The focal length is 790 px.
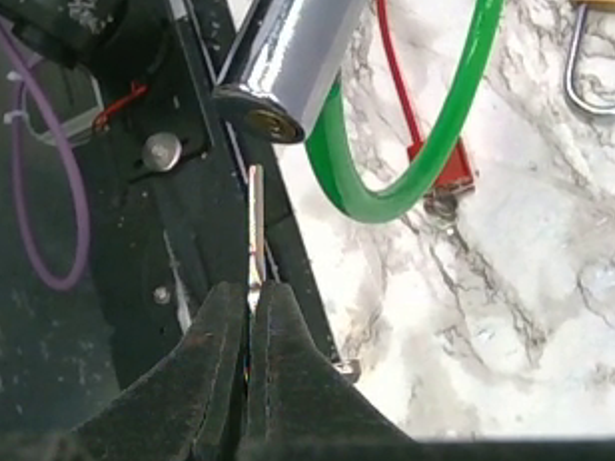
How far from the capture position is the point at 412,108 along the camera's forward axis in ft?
1.651

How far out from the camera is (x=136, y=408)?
0.287 feet

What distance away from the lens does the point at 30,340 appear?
1.838 feet

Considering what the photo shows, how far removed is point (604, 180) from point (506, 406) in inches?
5.58

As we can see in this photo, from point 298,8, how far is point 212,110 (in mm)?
410

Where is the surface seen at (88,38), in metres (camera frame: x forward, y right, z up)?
(0.470, -0.133, 0.117)

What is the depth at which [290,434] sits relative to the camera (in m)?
0.079

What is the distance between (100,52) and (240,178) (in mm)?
126

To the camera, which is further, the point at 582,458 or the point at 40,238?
the point at 40,238

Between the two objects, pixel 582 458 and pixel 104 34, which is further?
pixel 104 34

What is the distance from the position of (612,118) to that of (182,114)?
0.285 m

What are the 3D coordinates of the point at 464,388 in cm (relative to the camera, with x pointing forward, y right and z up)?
(45.9, 9.0, -9.1)

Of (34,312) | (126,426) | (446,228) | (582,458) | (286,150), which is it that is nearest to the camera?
(582,458)

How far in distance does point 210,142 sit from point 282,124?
0.400 m

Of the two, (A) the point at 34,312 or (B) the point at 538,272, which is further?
(A) the point at 34,312

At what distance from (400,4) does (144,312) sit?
0.888 ft

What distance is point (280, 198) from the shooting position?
52.4 cm

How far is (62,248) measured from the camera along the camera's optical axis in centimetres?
56.8

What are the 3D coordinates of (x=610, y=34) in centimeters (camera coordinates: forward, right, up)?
(47.3, 18.3, 11.9)

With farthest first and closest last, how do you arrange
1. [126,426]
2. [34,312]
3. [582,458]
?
[34,312] > [126,426] > [582,458]

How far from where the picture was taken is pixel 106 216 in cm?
56.1

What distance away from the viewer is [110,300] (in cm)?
54.6

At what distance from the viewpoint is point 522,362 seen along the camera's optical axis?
0.452 metres
